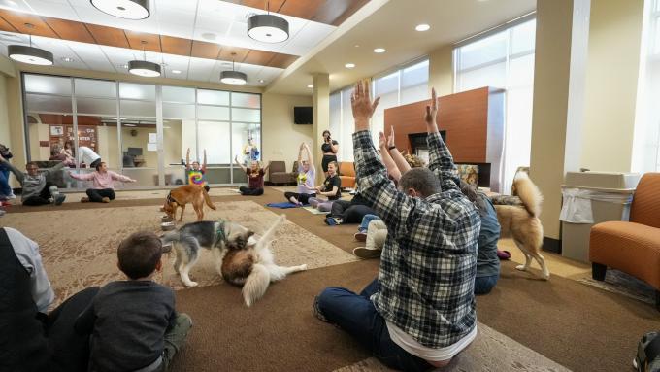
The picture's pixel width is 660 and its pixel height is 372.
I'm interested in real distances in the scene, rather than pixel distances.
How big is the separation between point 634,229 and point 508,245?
1.39 meters

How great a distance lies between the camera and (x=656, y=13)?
12.0ft

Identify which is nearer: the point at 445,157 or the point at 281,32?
the point at 445,157

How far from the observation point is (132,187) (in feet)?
31.7

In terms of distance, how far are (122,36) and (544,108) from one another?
7.96 meters

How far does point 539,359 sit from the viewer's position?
149cm

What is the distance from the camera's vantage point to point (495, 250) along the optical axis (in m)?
2.24

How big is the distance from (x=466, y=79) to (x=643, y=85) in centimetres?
283

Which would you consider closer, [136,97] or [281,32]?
[281,32]

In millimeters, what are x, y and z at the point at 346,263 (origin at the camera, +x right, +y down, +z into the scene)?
(150, 729, 2832)

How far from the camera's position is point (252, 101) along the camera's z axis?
11.5 metres

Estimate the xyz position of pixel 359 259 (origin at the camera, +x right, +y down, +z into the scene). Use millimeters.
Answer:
(288, 718, 2936)

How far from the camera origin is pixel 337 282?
7.90 feet

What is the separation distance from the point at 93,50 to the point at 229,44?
3455mm

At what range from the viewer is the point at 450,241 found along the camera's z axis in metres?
1.09

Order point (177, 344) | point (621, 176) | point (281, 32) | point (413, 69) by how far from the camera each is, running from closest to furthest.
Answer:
point (177, 344), point (621, 176), point (281, 32), point (413, 69)

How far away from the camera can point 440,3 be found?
15.2 feet

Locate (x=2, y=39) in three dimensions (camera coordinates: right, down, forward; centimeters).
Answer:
(-722, -323, 665)

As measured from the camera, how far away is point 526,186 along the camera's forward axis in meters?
2.54

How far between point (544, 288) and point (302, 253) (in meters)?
2.10

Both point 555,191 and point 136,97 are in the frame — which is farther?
point 136,97

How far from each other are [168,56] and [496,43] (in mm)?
7734

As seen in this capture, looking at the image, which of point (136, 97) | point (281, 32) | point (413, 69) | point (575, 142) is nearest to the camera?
point (575, 142)
